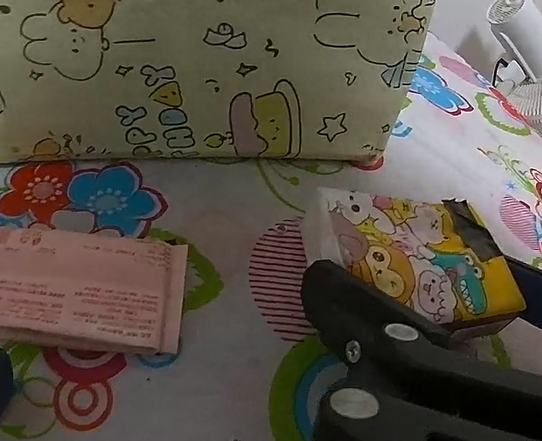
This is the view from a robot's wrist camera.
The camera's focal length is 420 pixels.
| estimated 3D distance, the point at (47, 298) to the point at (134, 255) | 32 millimeters |
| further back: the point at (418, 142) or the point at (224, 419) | the point at (418, 142) |
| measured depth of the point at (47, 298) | 111 millimeters |
